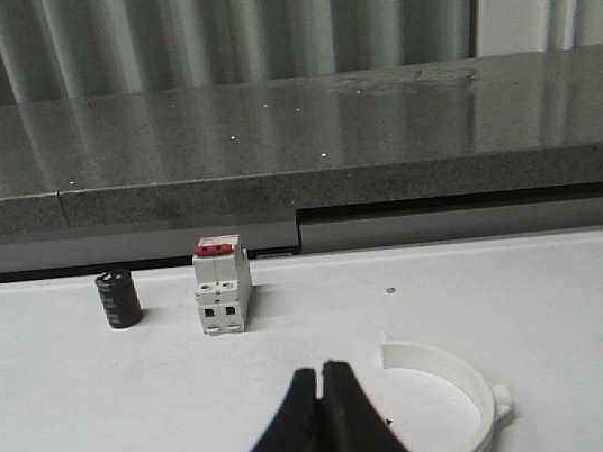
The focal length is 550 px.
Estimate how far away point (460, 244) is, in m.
0.57
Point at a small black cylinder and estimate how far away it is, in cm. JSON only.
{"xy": [116, 289], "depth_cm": 47.8}
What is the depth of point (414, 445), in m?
0.34
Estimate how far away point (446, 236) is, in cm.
58.5
